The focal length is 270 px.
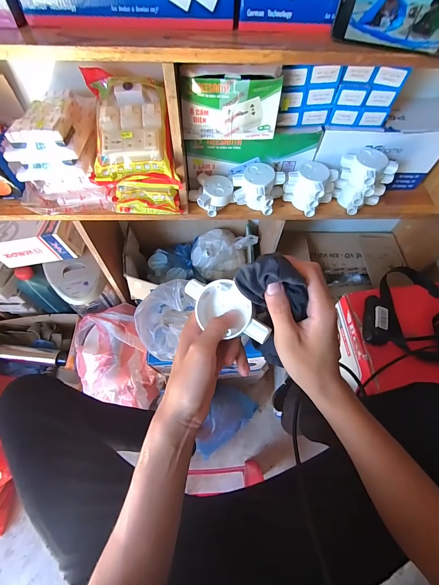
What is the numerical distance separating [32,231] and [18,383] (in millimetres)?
462

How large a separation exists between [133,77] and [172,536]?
71.9 centimetres

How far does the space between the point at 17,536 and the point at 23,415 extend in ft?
2.178

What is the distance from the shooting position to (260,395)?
3.540 feet

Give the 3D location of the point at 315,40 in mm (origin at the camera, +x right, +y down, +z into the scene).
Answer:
(141, -370, 400)

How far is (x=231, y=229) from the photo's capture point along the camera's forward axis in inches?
37.10

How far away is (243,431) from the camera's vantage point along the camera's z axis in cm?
101.8

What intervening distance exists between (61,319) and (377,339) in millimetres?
1081

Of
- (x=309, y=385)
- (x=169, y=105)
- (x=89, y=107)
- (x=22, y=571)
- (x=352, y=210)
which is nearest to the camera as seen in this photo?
(x=309, y=385)

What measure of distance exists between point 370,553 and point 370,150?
0.700 metres

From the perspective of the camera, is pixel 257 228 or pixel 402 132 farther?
pixel 257 228

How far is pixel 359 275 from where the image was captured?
3.150 feet

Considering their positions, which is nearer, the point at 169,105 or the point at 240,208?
the point at 169,105

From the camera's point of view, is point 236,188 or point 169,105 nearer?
point 169,105

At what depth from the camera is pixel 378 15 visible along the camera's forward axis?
36.2 cm

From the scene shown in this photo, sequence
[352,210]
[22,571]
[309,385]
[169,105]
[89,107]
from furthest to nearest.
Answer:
1. [22,571]
2. [352,210]
3. [89,107]
4. [169,105]
5. [309,385]

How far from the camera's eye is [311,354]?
0.892 feet

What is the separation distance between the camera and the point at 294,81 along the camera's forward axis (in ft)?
1.571

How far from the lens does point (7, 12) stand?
0.372m

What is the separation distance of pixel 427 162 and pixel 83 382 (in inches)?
43.84

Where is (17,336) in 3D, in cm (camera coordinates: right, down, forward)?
(-78.2, 17.0, 105.9)

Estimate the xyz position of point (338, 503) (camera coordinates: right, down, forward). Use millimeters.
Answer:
(180, 320, 412)

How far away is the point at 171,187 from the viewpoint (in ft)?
1.841
